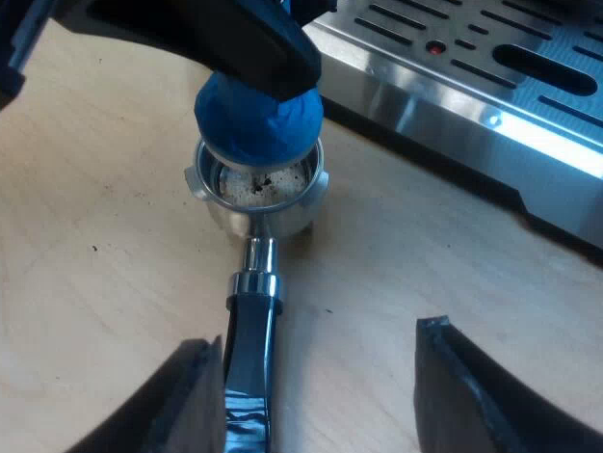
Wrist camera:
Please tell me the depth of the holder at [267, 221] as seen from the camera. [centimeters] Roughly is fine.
26
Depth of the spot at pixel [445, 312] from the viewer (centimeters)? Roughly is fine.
29
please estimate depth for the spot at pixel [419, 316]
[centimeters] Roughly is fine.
29
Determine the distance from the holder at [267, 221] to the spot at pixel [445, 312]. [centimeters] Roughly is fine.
10
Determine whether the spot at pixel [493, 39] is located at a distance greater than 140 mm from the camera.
Yep.
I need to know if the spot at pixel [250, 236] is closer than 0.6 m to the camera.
Yep.
